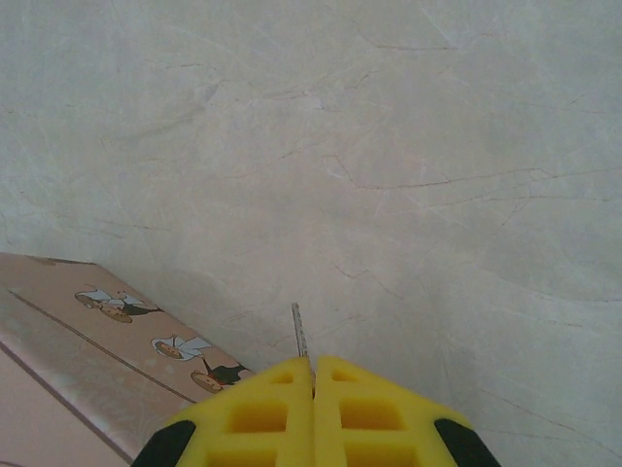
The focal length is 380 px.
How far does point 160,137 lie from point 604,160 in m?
0.202

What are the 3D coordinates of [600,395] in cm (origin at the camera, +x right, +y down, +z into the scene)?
(10.5, 5.7, 13.6)

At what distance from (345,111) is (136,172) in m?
0.114

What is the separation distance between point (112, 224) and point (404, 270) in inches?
5.94

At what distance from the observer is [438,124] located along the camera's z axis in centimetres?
16.6

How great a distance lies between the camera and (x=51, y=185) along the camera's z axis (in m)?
0.216

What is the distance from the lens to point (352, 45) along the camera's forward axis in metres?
0.182

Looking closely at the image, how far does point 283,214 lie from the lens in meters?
0.177

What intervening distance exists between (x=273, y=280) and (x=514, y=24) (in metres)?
0.154

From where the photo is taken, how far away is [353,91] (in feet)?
0.585

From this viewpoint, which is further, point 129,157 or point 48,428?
point 129,157

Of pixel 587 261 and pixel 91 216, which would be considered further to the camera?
pixel 91 216

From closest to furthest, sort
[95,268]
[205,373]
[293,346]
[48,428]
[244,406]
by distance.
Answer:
[244,406], [48,428], [205,373], [293,346], [95,268]

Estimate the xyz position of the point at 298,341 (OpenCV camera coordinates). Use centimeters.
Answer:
(-0.3, 4.6, 16.3)

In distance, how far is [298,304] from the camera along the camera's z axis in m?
0.169

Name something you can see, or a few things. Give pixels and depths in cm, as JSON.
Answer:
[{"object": "key", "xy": [299, 339], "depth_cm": 16.4}]

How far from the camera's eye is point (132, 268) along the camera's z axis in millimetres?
193

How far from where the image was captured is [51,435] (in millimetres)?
96
